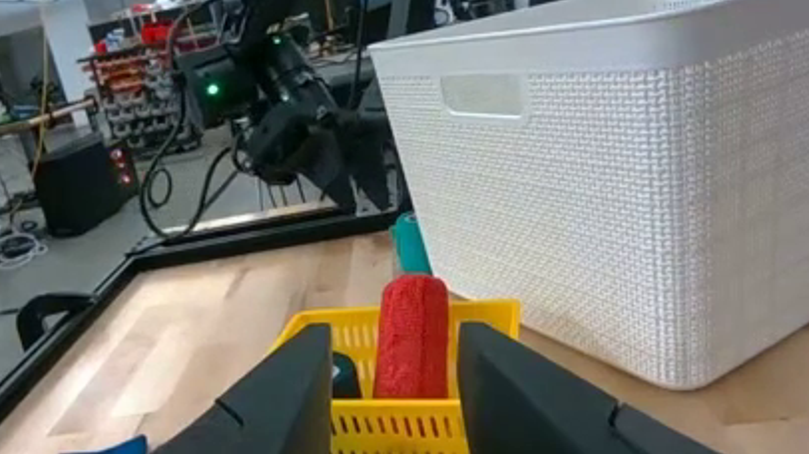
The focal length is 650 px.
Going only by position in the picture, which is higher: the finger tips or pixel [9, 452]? the finger tips
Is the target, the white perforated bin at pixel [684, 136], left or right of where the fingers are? right
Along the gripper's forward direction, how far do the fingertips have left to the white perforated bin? 20.6 cm
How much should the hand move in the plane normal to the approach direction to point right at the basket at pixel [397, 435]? right: 2.1 cm, down: 16.4 cm
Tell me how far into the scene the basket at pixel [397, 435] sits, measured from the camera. 34.5 cm
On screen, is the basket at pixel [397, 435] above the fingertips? no
